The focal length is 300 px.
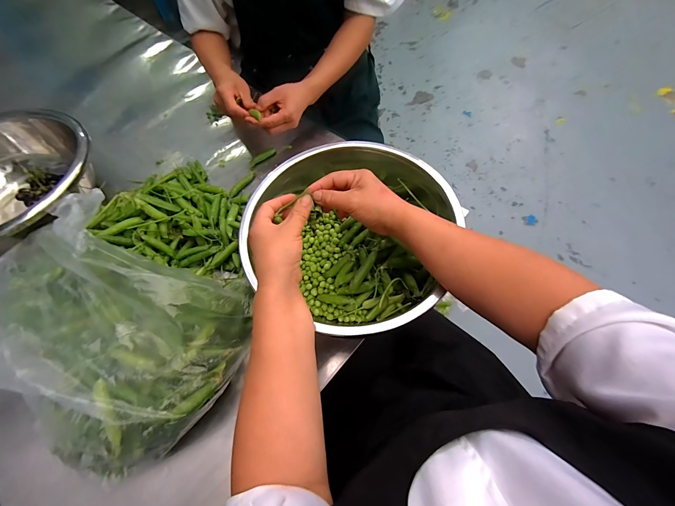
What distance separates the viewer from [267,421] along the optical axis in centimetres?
28.1

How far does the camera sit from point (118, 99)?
728mm

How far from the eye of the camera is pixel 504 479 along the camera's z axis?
0.668ft

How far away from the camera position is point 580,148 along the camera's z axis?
1331 mm

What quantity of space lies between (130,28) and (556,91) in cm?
180.3

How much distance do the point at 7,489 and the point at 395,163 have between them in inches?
28.17

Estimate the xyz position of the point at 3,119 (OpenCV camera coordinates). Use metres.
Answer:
(-0.620, -0.247, 0.558)

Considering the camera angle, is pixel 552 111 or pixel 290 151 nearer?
pixel 290 151

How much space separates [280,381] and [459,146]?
1434 mm

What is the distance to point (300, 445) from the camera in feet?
0.916

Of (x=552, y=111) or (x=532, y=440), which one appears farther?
(x=552, y=111)

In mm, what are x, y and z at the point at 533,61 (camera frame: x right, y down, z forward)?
(1014, -992, 1560)

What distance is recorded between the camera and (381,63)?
5.497ft

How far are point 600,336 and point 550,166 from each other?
1.359 meters

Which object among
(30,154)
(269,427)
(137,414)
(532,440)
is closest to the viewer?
(532,440)

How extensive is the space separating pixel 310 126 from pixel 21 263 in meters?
0.568

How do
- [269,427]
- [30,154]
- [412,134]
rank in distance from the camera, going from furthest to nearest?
1. [412,134]
2. [30,154]
3. [269,427]

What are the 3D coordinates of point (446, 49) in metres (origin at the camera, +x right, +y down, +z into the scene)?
(0.613, -1.145, 1.698)

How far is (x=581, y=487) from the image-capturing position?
178mm

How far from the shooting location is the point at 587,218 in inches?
49.45

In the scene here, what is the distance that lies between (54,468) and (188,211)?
40.8 cm

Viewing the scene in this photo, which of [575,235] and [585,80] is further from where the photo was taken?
[585,80]

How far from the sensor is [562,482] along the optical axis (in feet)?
0.598
